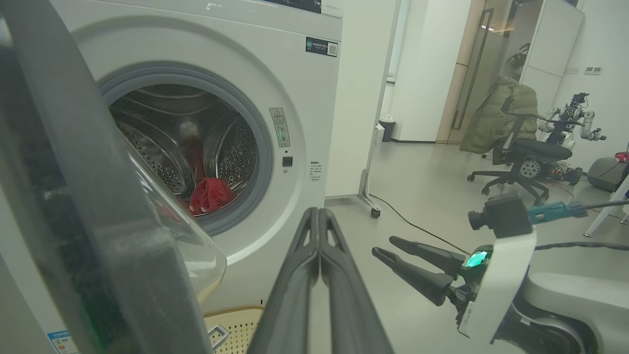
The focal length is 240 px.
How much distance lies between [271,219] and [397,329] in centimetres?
50.1

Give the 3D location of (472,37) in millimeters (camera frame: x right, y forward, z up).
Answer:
(1954, 2889, 1868)

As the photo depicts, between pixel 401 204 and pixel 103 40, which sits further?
pixel 401 204

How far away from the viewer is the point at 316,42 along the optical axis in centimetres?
42.6

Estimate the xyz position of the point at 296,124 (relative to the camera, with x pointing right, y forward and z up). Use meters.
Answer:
(-0.039, 0.477, 0.125)

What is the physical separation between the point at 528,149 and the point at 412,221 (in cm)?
119.0

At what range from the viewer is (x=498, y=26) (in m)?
2.893

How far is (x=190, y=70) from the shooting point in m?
0.373

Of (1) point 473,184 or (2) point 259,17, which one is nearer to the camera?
(2) point 259,17

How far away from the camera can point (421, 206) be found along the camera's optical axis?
4.745 ft

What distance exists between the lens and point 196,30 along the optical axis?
1.150 feet

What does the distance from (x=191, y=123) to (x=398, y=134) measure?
9.054 ft

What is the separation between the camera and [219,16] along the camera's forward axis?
354 mm

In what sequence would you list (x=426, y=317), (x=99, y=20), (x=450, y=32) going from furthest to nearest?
(x=450, y=32) → (x=426, y=317) → (x=99, y=20)

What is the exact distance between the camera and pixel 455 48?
9.380 ft

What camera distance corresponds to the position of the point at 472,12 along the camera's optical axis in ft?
9.019

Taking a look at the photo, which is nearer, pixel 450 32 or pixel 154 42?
pixel 154 42

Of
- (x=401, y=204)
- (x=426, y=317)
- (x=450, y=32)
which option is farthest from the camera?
(x=450, y=32)

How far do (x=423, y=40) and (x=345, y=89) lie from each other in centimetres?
221.6

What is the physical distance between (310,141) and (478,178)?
2.075m

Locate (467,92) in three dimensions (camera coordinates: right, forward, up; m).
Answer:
(2.009, 3.118, 1.265)

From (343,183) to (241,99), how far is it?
38.12 inches

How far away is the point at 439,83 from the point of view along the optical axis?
2.964 m
